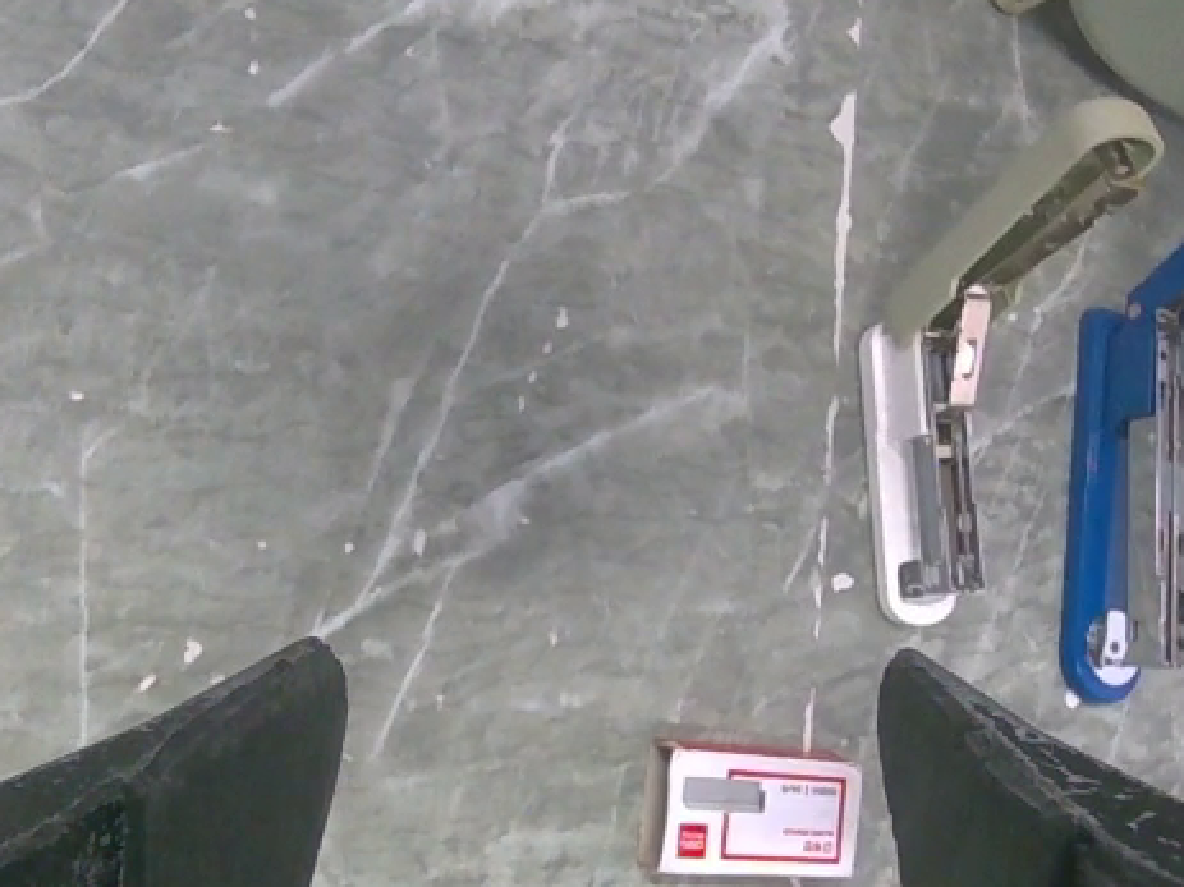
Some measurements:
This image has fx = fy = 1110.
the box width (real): 38 millimeters
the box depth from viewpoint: 337 millimeters
